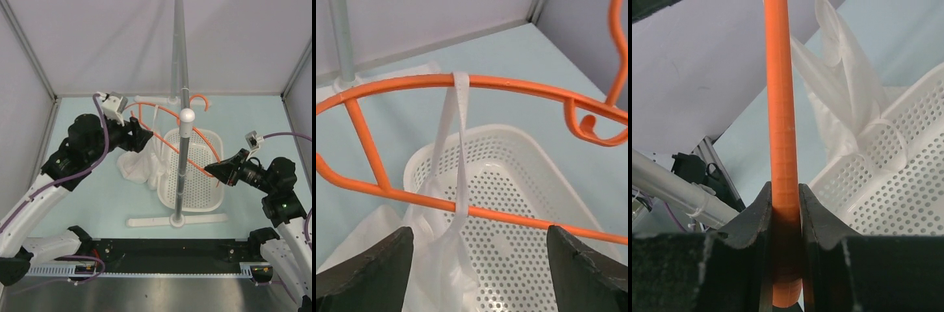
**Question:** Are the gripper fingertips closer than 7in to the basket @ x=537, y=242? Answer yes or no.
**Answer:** No

